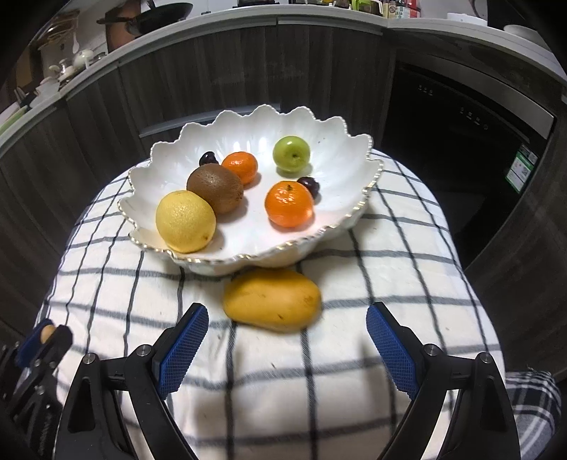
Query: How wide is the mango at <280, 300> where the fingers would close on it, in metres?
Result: 0.046 m wide.
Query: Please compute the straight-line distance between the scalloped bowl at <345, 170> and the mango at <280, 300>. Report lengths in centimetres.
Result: The distance is about 17.7 cm.
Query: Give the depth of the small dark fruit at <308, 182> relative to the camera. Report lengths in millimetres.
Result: Looks like 229 mm.
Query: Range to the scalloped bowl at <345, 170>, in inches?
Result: Around 9.6 in.
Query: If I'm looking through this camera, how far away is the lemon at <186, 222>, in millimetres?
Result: Estimated at 167 mm.
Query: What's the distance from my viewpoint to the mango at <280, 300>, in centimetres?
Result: About 14.7 cm from the camera.
